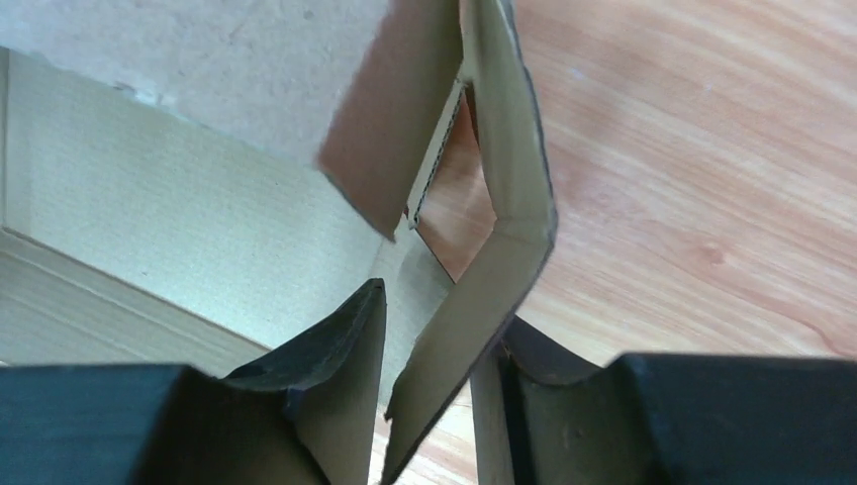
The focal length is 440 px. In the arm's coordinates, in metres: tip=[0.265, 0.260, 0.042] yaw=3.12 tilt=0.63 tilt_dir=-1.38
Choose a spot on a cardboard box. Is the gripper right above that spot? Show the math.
Cardboard box: at (188, 245)
Where the gripper would land: (420, 267)
Error right in the picture ≈ -0.103 m
Error up in the picture ≈ 0.006 m
Picture right, in the arm's axes = (cos(yaw), sin(yaw)) = (cos(3.12), sin(3.12)) = (-1.000, 0.022)
Picture up, in the arm's axes = (-sin(yaw), cos(yaw)) = (-0.022, -1.000)
Move = error right · picture right + error up · picture up = -0.103 · (-1.000, 0.022) + 0.006 · (-0.022, -1.000) = (0.103, -0.008) m
New position = tip + move = (0.265, 0.260) + (0.103, -0.008) = (0.368, 0.252) m
Length of the move = √(0.103² + (-0.008)²) = 0.103 m
Lined up (within 0.02 m)? 0.103 ≥ 0.02, so no
